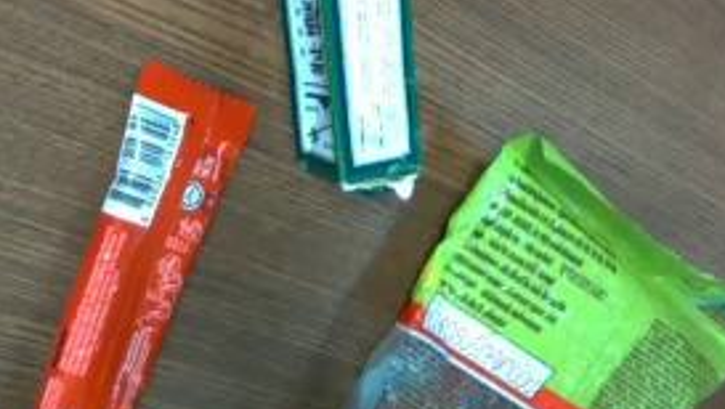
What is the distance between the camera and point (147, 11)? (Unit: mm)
224mm.
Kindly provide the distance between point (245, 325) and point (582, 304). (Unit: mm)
108mm.
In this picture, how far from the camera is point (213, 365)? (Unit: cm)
25.6cm.
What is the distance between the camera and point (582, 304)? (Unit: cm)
29.0cm.
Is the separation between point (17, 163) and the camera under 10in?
Yep.
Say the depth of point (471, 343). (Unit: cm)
28.1cm.
